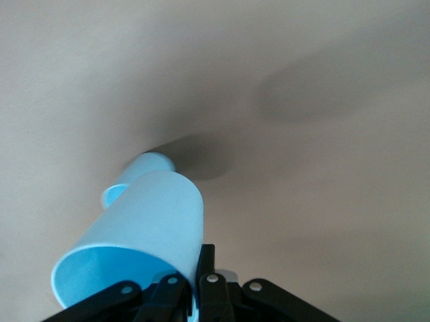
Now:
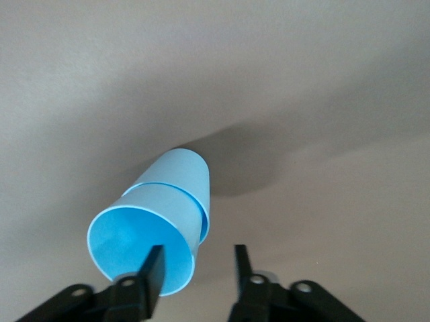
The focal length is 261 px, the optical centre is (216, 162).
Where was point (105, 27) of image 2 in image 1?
[86, 69]
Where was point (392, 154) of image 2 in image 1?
[306, 156]
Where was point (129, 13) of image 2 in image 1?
[102, 59]
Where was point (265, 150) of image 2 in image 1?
[212, 152]
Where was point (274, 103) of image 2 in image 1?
[214, 120]
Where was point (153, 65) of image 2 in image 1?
[124, 94]
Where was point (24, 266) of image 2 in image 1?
[52, 228]
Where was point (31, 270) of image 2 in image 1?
[57, 231]
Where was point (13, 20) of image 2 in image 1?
[23, 65]
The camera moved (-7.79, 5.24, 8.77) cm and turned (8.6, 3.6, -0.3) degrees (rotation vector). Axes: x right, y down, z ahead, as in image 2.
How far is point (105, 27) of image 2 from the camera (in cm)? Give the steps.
In image 1: (86, 69)
Lens distortion: small
With the camera's turn undone = (86, 69) rotated by (-8.6, -3.6, 0.3) degrees = (71, 108)
Disparity in y = 108 - 27 = 81 px
Pixels from centre = 108 - 162 = -54 px
Depth = (focal length * move down - pixels from centre * move ahead) / disparity = (261 * 5.24 - (-54) * 8.77) / 81 = (1367.64 - (-473.58)) / 81 = 1841.22 / 81 = 22.7 cm
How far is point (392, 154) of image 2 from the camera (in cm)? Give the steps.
In image 1: (306, 156)
Lens distortion: small
With the camera's turn undone = (306, 156) rotated by (-8.6, -3.6, 0.3) degrees = (289, 196)
Disparity in x = 289 - 392 = -103 px
Pixels from centre = 289 - 216 = 73 px
Depth = (focal length * move right - pixels from centre * move ahead) / disparity = (261 * (-7.79) - 73 * 8.77) / (-103) = (-2033.19 - 640.21) / (-103) = -2673.4 / (-103) = 26.0 cm
